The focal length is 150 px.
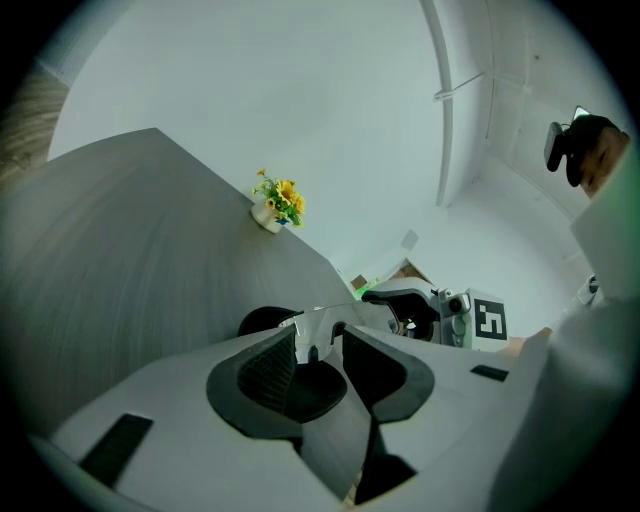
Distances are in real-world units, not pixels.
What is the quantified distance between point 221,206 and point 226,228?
0.090 meters

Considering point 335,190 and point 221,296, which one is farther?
point 335,190

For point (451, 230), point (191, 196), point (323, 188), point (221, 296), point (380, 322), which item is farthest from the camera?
point (451, 230)

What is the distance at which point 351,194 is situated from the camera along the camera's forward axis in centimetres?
81.1

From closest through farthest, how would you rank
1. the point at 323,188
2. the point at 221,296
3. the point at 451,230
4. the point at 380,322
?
1. the point at 380,322
2. the point at 221,296
3. the point at 323,188
4. the point at 451,230

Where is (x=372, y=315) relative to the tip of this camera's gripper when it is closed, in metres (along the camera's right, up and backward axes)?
(0.054, -0.015, -0.044)

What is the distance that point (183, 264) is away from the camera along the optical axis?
0.154m

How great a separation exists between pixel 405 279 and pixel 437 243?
1781 mm

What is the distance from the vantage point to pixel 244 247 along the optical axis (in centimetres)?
31.1

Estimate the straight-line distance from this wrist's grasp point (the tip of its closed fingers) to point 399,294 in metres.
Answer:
0.118

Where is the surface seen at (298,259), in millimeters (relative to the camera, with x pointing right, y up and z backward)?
(-70, -22, -569)

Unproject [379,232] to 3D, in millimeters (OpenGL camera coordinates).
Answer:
(539, 183, -1234)

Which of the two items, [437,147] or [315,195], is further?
[437,147]

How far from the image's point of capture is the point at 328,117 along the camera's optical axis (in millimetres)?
473

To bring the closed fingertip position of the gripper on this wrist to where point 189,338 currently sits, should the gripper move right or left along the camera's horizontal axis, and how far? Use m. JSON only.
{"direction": "left", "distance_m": 0.129}

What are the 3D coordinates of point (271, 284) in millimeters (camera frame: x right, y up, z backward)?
(-94, -64, -302)

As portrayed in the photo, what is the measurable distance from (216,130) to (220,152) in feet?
0.249

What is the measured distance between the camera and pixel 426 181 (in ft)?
3.407

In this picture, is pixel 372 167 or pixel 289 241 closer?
pixel 289 241

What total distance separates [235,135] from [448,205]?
2.197 metres

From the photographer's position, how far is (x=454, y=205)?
1.447 meters

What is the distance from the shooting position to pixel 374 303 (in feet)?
0.542

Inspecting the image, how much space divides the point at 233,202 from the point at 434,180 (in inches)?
61.33

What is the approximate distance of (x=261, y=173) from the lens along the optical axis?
0.434 m

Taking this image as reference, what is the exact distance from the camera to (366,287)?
3.501 feet

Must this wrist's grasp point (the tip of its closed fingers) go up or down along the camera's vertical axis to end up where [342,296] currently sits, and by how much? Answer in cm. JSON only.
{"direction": "down", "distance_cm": 16.2}

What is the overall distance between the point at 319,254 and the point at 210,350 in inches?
38.01
